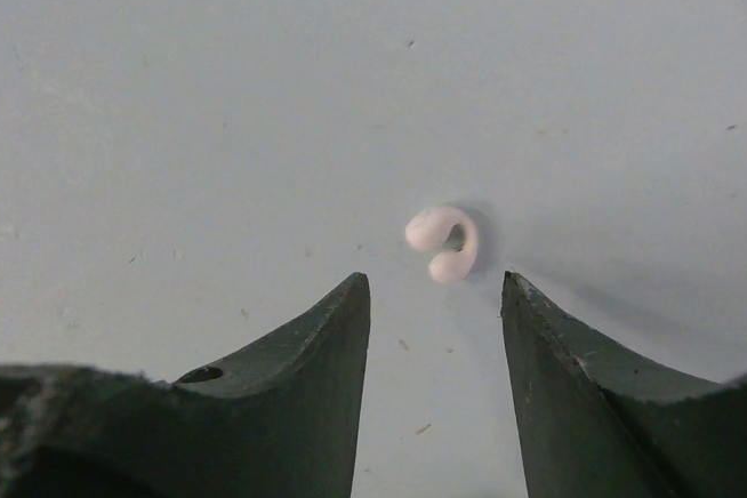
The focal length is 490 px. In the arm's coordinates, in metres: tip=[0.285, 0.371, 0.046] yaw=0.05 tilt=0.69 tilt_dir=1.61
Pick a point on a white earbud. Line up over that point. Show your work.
White earbud: pixel (431, 227)
Where the gripper would land: (434, 255)
Error right in the picture ~ -0.001 m
Error up in the picture ~ 0.010 m
Picture right, in the arm's axes = (cos(yaw), sin(yaw)) = (cos(0.05), sin(0.05)) = (0.999, 0.050)
Picture up, in the arm's axes = (-sin(yaw), cos(yaw)) = (-0.050, 0.999)
Move = error right * picture right + error up * picture up = -0.001 * (0.999, 0.050) + 0.010 * (-0.050, 0.999) = (-0.001, 0.010) m
Goal = tip + move = (0.285, 0.371) + (-0.001, 0.010) = (0.284, 0.381) m
Distance to move = sqrt((-0.001)**2 + 0.010**2) = 0.010 m
Already lined up (within 0.02 m)? 0.010 < 0.02, so yes
